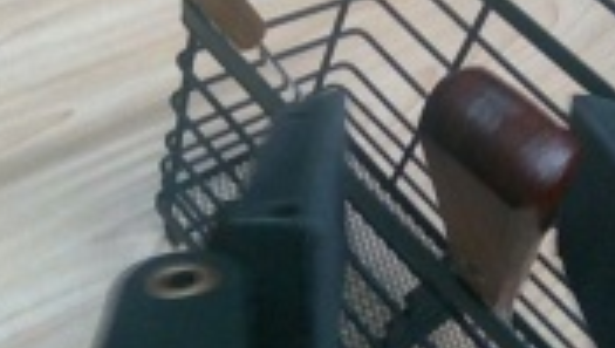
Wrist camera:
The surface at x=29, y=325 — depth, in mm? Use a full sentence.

Relative to the camera, the surface at x=29, y=325 sits at a depth of 264 mm.

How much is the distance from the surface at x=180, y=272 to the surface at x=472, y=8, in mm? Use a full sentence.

The distance from the surface at x=180, y=272 to the surface at x=472, y=8 is 383 mm.

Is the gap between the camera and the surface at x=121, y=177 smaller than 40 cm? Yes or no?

Yes.

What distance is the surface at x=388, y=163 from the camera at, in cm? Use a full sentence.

From the lens, the surface at x=388, y=163 is about 33.6 cm away.

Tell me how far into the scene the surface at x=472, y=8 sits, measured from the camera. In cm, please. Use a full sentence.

Along the camera's viewing axis, the surface at x=472, y=8 is 42.7 cm out.

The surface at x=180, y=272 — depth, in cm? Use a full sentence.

The surface at x=180, y=272 lies at roughly 7.4 cm from the camera.

